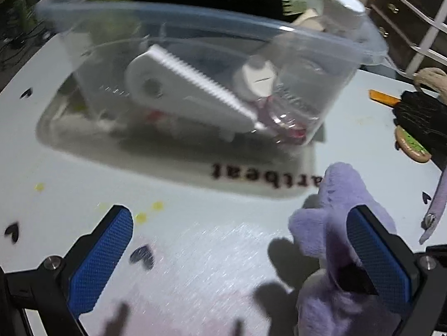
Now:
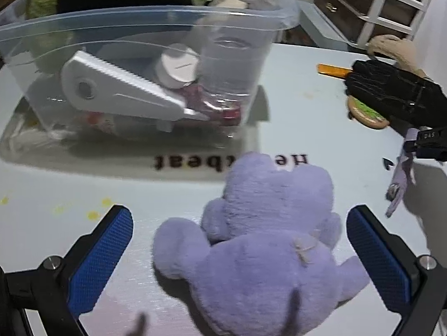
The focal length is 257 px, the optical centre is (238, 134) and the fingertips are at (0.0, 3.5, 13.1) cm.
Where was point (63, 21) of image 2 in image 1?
[140, 11]
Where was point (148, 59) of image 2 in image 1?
[225, 67]
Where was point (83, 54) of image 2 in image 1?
[159, 49]
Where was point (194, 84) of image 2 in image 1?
[267, 98]
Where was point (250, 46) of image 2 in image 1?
[330, 73]
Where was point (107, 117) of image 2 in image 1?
[170, 118]
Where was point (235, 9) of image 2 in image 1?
[321, 32]
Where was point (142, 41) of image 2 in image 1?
[223, 48]
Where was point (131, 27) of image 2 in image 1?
[213, 31]
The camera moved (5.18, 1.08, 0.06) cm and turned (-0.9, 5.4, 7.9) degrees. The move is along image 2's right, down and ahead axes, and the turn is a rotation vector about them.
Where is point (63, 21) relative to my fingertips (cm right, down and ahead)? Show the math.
Match in image 1: (140, 11)
Lens distortion: too large to triangulate
Estimated depth ≈ 17.3 cm
Right of the camera ≈ -15.5 cm
Down from the camera ≈ -10.0 cm
Offset = (right, down, depth) - fingertips = (-15.5, -10.0, 17.3) - (0.0, 3.5, 13.1) = (-15.5, -13.5, 4.2) cm
Between the fingers? no
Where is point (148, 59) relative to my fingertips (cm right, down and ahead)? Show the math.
Match in image 1: (225, 67)
Lens distortion: too large to triangulate
Estimated depth ≈ 24.9 cm
Right of the camera ≈ -9.3 cm
Down from the camera ≈ -7.8 cm
Offset = (right, down, depth) - fingertips = (-9.3, -7.8, 24.9) - (0.0, 3.5, 13.1) = (-9.3, -11.3, 11.8) cm
Between the fingers? no
